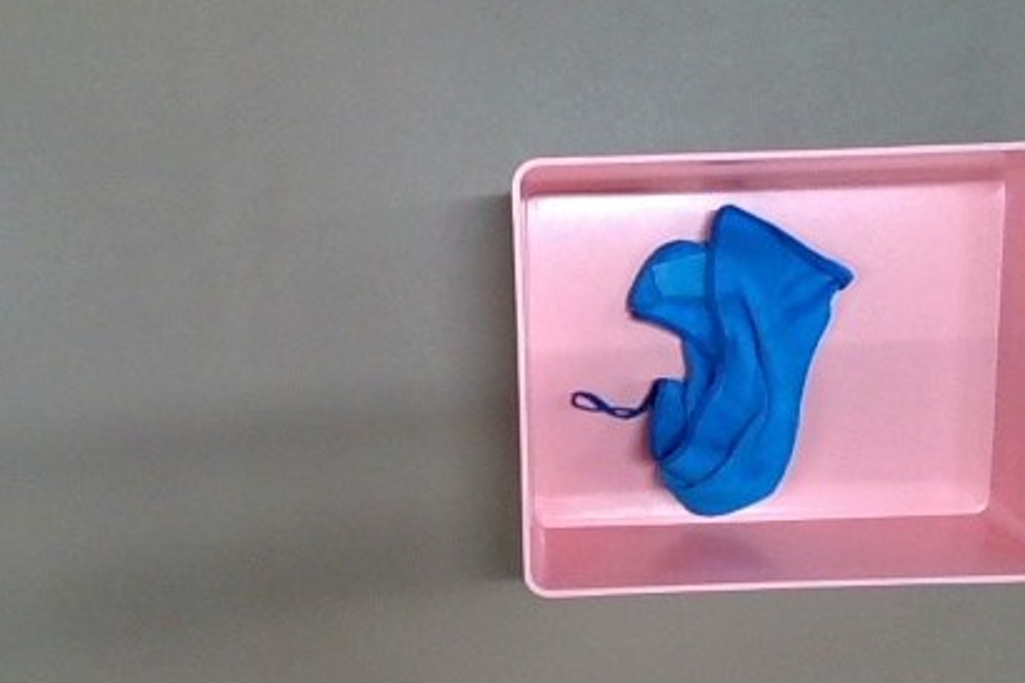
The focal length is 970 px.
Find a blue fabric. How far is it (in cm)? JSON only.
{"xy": [746, 296], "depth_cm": 59.2}
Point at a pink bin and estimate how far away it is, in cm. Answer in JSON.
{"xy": [951, 436], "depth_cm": 62.9}
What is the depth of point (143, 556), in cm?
65.7
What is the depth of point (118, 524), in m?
0.653
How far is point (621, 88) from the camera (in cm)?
59.8
